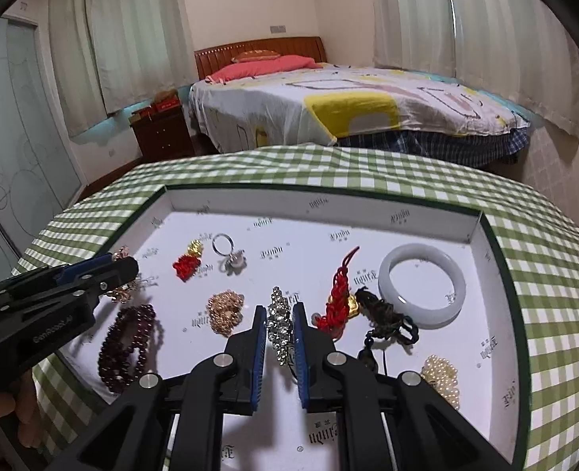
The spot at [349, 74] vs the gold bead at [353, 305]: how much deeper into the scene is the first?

32.0 inches.

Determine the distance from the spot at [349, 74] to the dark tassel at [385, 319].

47.1 inches.

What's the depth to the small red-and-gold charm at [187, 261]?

7.4 inches.

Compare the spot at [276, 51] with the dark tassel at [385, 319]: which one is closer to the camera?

The dark tassel at [385, 319].

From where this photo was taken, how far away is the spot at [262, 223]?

9.0 inches.

